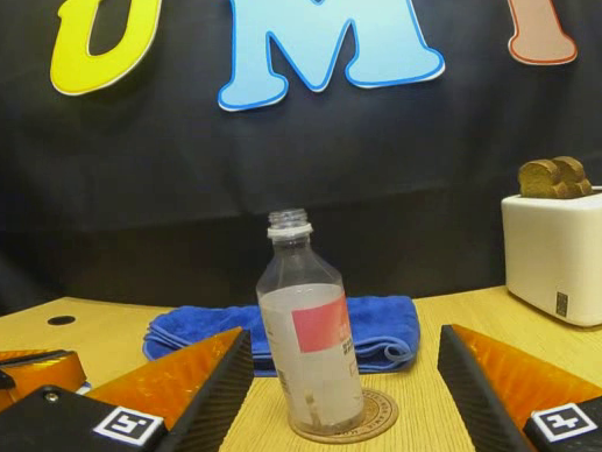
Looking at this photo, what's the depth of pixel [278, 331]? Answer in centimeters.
Its depth is about 22.7 cm.
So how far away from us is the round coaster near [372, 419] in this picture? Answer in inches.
Somewhere near 9.9 in.
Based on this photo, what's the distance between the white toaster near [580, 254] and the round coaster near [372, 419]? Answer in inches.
It comes to 10.3 in.
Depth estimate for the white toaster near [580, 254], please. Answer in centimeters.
It's about 29.3 cm away.
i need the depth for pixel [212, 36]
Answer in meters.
That's 0.537 m.
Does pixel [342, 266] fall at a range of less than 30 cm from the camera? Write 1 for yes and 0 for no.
0
